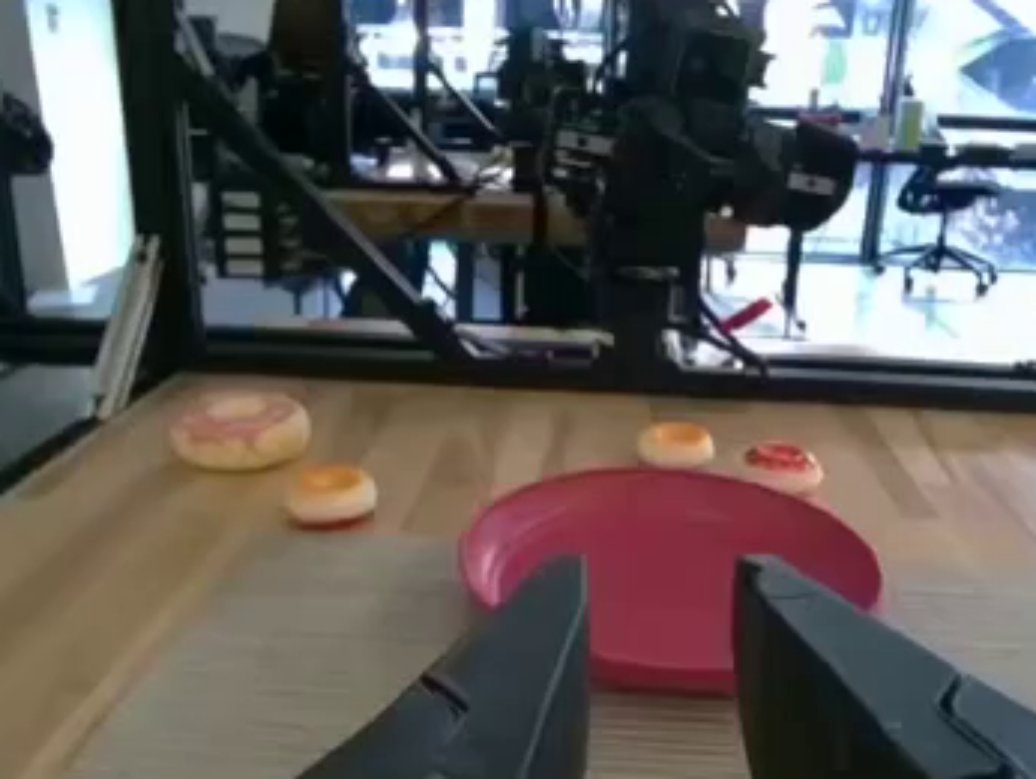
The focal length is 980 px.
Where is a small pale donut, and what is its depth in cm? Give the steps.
Pixel: (241, 432)
Edges: (172, 431), (309, 431)
Apparent size = 309 − 172 = 137 px
Actual size ≈ 8.1 cm
Distance = focal length × actual size ÷ apparent size = 980 × 8.1 ÷ 137 = 57.9 cm
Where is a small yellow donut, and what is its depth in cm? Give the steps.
Pixel: (333, 489)
Edges: (288, 495), (375, 495)
Apparent size = 375 − 288 = 87 px
Actual size ≈ 4.6 cm
Distance = focal length × actual size ÷ apparent size = 980 × 4.6 ÷ 87 = 51.8 cm
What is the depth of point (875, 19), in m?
3.686
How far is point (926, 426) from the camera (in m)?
0.716
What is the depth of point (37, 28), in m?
3.306
